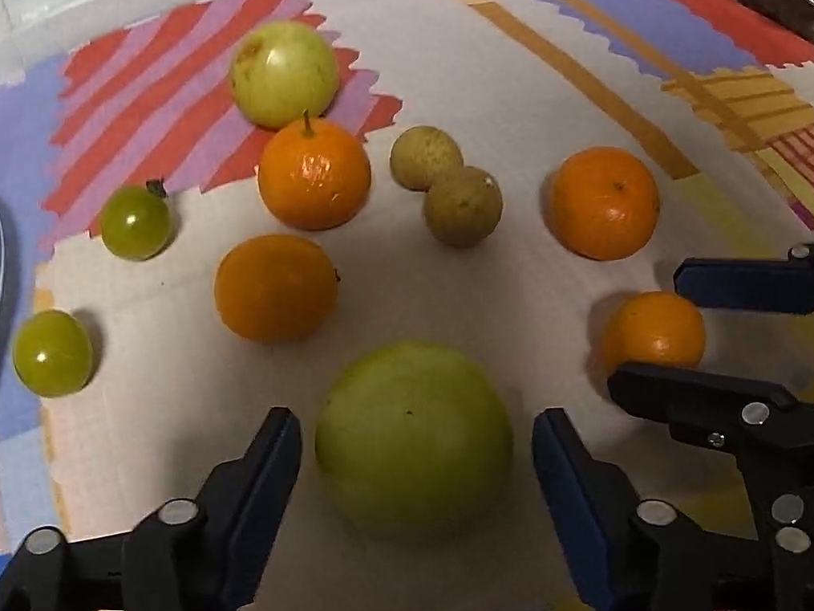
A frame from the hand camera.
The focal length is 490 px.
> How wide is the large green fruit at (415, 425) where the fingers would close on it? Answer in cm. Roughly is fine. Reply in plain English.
About 4 cm.
